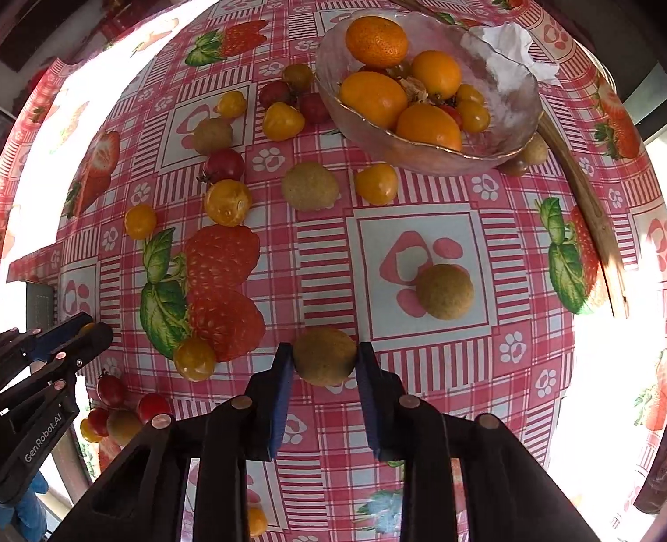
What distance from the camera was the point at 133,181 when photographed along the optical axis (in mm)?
151

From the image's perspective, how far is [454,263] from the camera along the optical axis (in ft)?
0.431

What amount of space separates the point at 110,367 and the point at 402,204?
0.708 feet

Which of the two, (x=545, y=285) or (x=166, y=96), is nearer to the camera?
(x=545, y=285)

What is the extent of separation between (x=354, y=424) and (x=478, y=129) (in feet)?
0.594

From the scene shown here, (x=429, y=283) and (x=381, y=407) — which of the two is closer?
(x=381, y=407)

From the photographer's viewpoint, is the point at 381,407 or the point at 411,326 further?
the point at 411,326

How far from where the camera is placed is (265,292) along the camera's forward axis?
13.3 centimetres

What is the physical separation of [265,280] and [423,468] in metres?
0.111

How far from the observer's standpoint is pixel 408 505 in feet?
0.133

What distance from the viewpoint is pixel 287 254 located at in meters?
0.136

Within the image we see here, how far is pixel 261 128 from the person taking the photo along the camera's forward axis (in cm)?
15.1

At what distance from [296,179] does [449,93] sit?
0.111 m

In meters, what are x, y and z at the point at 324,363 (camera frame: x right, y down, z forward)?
(-0.003, 0.038, 0.107)

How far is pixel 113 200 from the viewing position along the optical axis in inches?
5.92

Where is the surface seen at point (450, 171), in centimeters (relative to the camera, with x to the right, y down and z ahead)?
(5.3, -4.6, 10.8)

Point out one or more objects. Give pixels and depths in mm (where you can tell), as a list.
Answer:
- glass bowl [506, 134]
- round brown fruit [325, 356]: 108 mm
- crumpled white tissue [512, 51]

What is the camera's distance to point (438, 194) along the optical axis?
13.8 centimetres
